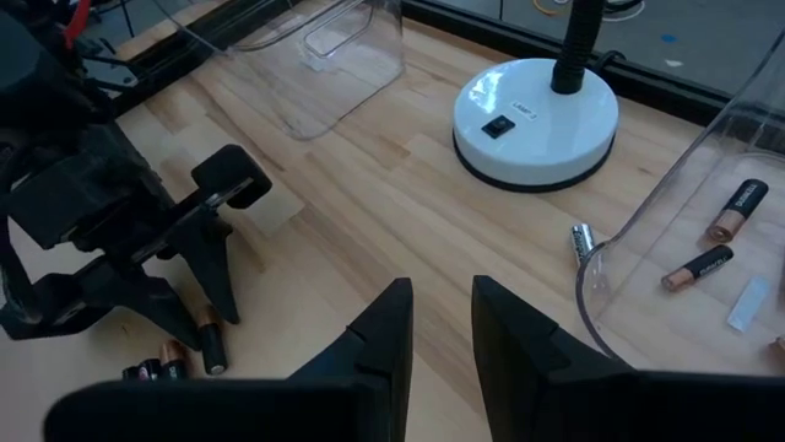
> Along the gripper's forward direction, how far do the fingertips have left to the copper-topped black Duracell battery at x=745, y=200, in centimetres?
13.9 centimetres in the pointing direction.
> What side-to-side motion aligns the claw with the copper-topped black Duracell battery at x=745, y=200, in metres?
0.206 metres to the right, approximately.
